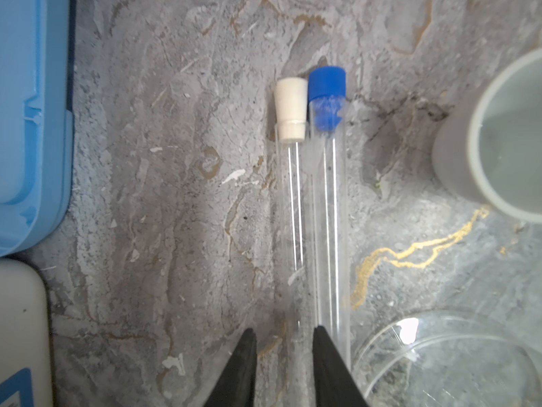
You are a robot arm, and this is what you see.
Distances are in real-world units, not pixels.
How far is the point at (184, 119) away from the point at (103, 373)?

~14.4 cm

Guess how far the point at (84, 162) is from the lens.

~12.6 cm

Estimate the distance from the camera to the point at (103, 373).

~13.6 cm

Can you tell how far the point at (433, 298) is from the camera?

~10.1 cm

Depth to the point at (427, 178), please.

~9.8 cm

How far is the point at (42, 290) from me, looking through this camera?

~13.0 cm

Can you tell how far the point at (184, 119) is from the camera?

~11.5 cm

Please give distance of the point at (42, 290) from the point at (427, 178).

~20.4 cm

